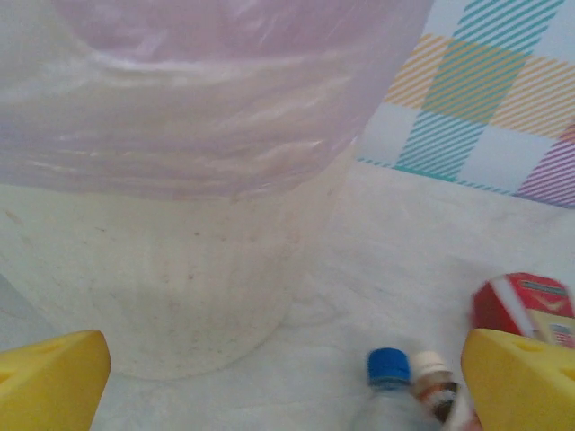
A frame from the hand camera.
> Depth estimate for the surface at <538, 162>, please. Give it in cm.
About 46.2 cm from the camera.
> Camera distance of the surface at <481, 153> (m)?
It's roughly 0.468 m from the lens.
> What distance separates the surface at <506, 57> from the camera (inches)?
Approximately 15.2 in.
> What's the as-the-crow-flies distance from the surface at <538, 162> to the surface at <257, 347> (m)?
Looks like 0.438 m.
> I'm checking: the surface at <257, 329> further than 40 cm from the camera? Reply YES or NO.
NO.
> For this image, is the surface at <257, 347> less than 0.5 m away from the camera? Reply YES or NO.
YES.
